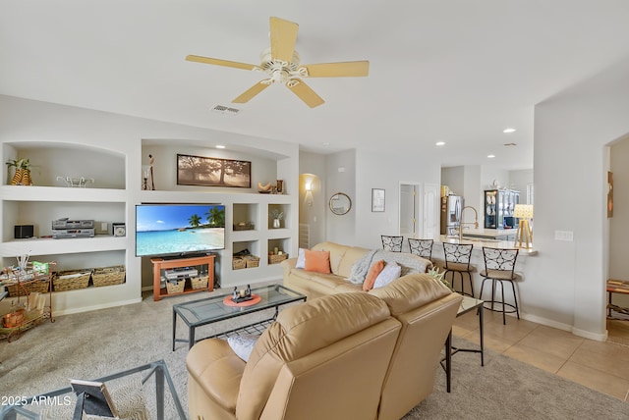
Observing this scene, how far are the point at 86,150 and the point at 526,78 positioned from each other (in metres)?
5.68

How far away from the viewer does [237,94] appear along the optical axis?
3.39 metres

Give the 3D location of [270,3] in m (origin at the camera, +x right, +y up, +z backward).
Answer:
(-0.28, 1.32, -1.84)

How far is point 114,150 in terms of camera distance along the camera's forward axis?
13.3 ft

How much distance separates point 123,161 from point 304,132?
2978 mm

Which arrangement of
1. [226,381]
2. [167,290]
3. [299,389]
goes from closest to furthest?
[299,389]
[226,381]
[167,290]

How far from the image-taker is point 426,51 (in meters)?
2.38

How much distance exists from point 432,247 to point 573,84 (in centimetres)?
277

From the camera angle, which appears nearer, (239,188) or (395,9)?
(395,9)

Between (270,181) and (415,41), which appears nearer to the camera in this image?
(415,41)

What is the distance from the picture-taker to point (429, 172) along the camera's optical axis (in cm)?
797

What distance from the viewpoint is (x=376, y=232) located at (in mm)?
6848

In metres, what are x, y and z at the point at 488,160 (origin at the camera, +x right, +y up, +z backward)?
(4.95, 1.41, -8.13)

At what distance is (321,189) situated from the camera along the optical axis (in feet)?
23.7

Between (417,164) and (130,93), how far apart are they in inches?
258

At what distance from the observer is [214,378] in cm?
145

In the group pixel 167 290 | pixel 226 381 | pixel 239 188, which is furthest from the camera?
pixel 239 188

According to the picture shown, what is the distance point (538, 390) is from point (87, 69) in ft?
15.9

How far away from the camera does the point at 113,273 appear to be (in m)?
4.13

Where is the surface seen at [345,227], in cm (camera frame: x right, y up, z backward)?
(72, -40, -668)

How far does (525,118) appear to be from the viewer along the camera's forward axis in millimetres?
4141

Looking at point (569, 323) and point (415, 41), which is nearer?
point (415, 41)

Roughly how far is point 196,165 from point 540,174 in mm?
5327
